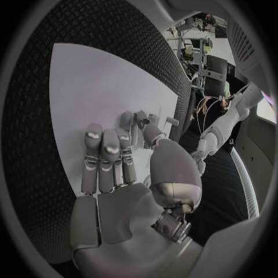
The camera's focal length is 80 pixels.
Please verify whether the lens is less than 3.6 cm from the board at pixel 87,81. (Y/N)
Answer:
N
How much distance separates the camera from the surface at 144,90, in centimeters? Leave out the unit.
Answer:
14.8
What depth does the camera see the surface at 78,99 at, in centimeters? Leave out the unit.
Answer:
7.2
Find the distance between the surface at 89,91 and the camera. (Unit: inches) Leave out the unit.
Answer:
3.1
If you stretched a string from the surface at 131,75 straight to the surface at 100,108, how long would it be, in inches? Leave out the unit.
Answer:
2.7
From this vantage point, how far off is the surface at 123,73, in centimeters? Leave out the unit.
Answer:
10.3
